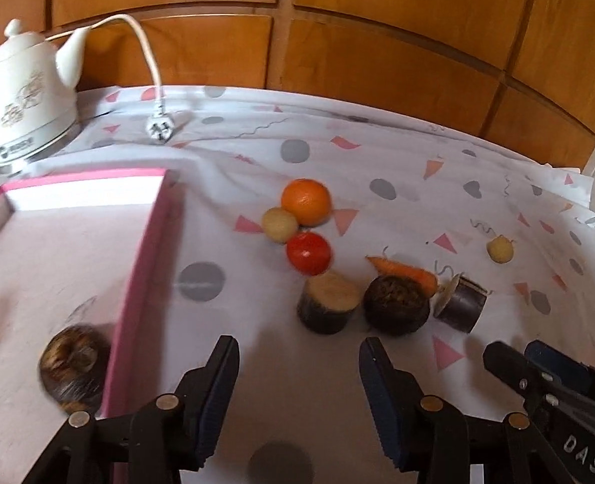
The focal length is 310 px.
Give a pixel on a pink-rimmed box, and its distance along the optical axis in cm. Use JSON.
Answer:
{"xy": [135, 263], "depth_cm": 15.2}

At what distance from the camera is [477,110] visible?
440mm

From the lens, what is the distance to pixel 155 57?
36.2 centimetres

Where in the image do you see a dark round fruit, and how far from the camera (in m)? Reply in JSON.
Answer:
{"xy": [73, 366], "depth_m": 0.106}

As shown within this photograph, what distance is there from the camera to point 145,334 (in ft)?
0.494

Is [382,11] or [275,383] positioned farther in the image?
[382,11]

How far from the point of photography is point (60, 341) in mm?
108

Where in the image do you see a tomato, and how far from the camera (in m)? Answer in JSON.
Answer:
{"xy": [309, 253], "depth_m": 0.198}

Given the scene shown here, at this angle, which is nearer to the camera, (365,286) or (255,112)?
(365,286)

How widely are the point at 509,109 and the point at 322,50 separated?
35.9 centimetres

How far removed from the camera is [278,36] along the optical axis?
0.370 meters

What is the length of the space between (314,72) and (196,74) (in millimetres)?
174

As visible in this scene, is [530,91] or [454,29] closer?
[454,29]

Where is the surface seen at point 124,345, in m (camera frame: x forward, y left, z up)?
(0.128, 0.086, -0.050)

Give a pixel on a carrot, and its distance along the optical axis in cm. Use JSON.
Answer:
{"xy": [406, 272], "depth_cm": 21.0}

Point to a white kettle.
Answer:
(20,113)

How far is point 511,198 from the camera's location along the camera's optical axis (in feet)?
1.166

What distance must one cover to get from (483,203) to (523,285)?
5.13 inches

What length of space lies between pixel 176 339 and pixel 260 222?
0.375 ft

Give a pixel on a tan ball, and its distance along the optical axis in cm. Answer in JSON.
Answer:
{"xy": [279, 224], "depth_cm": 21.5}

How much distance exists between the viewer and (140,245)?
0.533 feet

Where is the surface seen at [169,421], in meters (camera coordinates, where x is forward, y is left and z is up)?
(0.066, 0.034, -0.047)

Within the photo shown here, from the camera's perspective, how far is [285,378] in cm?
15.0
